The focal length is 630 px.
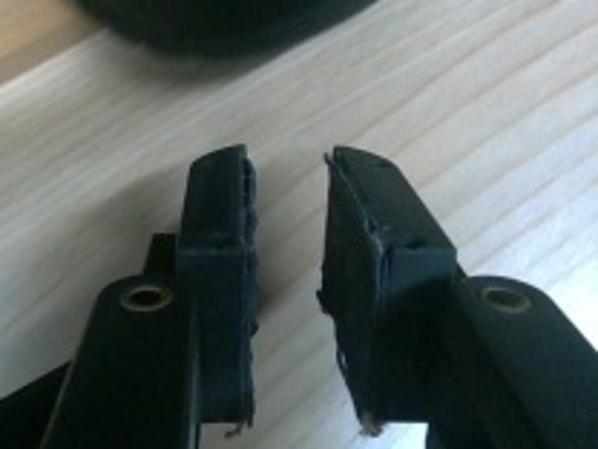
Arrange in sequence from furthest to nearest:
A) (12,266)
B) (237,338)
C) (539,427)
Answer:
1. (12,266)
2. (237,338)
3. (539,427)

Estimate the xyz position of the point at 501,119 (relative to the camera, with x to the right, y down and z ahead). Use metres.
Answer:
(0.044, -0.023, 0.141)

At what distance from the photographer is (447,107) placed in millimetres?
140

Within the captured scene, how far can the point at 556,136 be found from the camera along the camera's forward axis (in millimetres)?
141

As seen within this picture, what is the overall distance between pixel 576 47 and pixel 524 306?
0.313ft

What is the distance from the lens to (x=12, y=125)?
128 millimetres

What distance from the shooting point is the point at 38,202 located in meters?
0.126

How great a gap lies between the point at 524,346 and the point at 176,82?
95mm

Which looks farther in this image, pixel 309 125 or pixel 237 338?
pixel 309 125

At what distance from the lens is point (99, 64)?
13.4cm

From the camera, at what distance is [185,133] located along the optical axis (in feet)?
0.434

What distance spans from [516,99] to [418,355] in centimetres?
8.2

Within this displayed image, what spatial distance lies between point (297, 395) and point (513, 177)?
0.212ft

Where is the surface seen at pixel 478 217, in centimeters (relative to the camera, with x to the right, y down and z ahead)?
(3.7, -0.2, 13.5)

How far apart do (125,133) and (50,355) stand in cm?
4.8

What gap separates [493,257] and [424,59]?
1.81 inches

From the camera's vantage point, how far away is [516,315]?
0.072m

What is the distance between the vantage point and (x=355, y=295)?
0.086 meters

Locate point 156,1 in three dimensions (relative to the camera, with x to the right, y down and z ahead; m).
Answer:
(-0.027, -0.042, 0.112)

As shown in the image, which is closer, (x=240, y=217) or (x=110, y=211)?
(x=240, y=217)

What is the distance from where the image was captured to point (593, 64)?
0.479 feet

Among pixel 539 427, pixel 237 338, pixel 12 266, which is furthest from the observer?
pixel 12 266
